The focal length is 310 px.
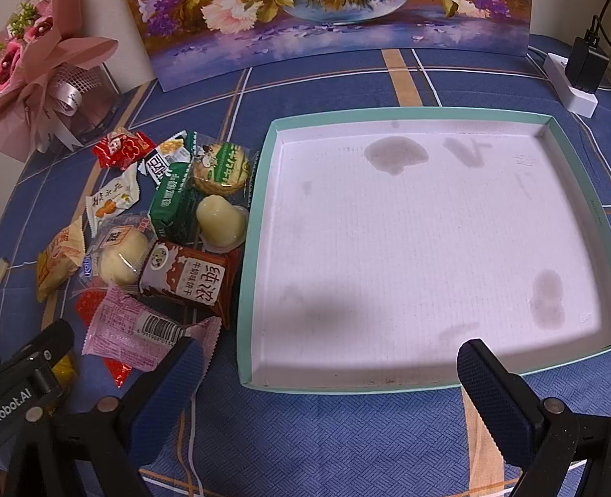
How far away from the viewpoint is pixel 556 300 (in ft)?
0.563

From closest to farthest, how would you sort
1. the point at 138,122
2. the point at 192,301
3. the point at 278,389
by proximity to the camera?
the point at 278,389 < the point at 192,301 < the point at 138,122

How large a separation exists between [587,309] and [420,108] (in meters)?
0.229

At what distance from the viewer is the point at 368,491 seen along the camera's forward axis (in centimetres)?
14.8

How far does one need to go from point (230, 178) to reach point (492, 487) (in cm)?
32.1

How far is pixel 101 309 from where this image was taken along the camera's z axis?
19.3 cm

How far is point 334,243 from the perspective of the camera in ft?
0.762

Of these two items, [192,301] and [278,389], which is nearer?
[278,389]

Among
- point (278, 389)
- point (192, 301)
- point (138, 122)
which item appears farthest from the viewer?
point (138, 122)

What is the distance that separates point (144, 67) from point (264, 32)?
27.4 cm

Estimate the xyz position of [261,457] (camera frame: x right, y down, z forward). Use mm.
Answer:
(-32, 142, 172)

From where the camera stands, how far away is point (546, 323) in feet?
0.548

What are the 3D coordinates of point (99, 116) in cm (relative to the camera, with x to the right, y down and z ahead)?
(-37.4, -23.2, 41.9)

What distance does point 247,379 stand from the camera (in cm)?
17.9

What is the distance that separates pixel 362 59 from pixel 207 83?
0.233 m

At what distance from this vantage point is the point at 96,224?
0.300m

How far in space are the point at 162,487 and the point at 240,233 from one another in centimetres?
22.7

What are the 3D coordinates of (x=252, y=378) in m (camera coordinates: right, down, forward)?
(-0.036, 0.085, 0.186)

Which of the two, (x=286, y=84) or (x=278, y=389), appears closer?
(x=278, y=389)

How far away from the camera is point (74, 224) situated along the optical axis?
28.9 centimetres

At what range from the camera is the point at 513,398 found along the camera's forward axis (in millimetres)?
61

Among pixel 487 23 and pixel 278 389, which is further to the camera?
pixel 487 23

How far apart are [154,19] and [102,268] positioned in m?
0.375
